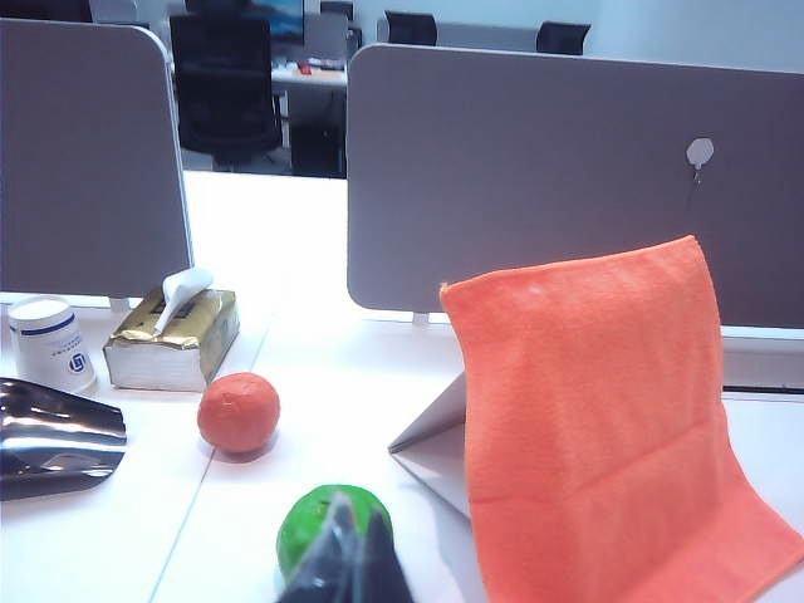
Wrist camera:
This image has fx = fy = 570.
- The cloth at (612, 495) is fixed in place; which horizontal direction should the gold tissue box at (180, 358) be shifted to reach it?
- Right.
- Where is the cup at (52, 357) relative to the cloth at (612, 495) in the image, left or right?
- Left.
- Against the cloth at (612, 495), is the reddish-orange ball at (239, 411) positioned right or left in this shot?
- Left.
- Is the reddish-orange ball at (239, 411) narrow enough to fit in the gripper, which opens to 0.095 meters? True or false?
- True.
